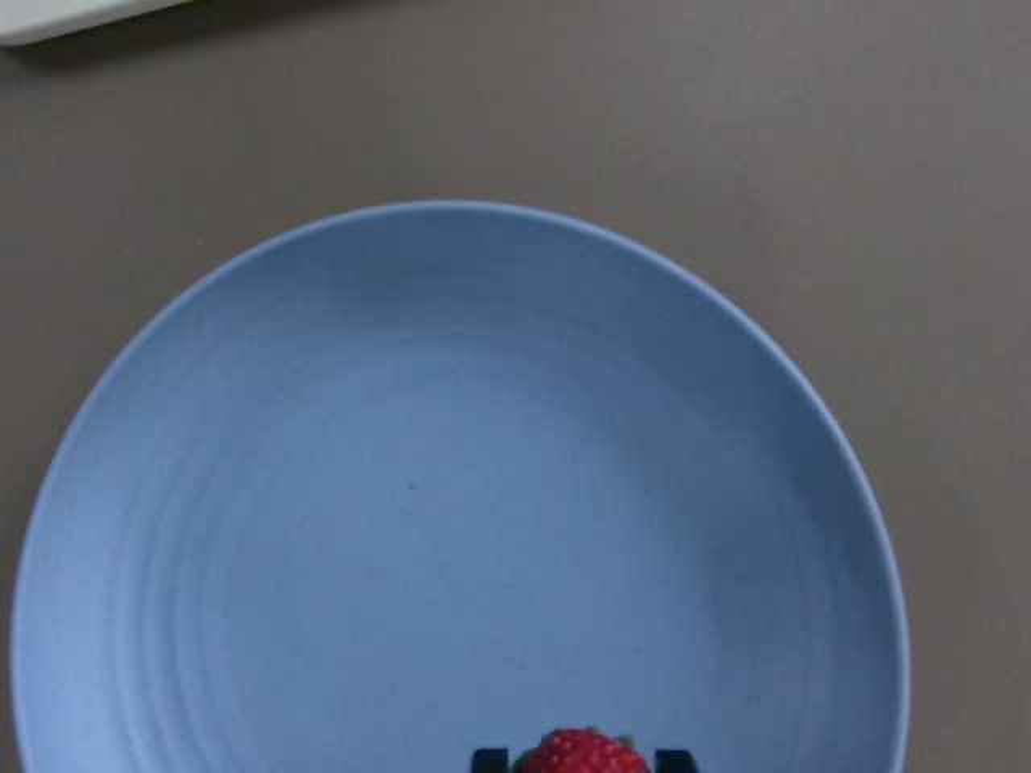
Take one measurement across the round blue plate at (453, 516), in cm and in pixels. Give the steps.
Real size ~ 21.3 cm
Opposite edges: (42, 487), (869, 487)
Size in the image = 869 - 42 = 827 px
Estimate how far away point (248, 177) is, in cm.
23.8
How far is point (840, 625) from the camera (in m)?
0.187
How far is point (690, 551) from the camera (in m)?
0.203
